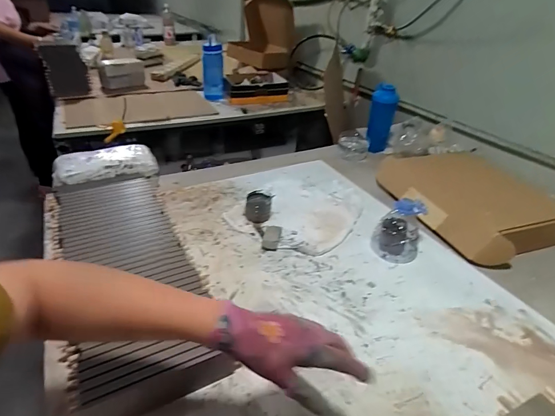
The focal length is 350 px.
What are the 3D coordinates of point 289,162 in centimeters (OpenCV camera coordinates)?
(4.2, -16.8, 128.8)

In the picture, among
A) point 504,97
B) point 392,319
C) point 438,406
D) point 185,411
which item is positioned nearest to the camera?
point 185,411

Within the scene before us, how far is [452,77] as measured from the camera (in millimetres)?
1316

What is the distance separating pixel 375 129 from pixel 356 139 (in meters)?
0.09

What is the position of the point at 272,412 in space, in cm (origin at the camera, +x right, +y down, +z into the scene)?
(-0.8, 29.0, 49.9)

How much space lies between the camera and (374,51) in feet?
5.33

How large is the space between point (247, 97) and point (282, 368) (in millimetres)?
1862

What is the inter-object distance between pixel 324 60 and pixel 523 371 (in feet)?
6.42

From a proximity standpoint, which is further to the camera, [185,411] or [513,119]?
[513,119]

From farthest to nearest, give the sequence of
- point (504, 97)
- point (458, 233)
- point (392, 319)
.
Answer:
1. point (504, 97)
2. point (458, 233)
3. point (392, 319)

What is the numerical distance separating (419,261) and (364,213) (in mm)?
221

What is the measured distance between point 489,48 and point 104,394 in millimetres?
1455

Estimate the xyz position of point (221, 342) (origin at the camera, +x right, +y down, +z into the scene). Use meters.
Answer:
(-0.056, 0.134, 0.350)

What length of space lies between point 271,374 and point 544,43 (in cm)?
144.2

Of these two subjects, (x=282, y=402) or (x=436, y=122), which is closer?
(x=282, y=402)

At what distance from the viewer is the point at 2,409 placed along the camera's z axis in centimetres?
118.8

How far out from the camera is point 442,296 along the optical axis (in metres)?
0.72

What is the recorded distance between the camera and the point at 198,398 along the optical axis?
1.656ft

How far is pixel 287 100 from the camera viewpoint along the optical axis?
6.972 ft

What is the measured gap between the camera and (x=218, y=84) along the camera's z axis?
2.37m

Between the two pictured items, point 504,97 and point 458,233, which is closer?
point 458,233

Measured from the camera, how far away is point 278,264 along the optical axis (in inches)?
30.54

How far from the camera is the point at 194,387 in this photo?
1.694 ft
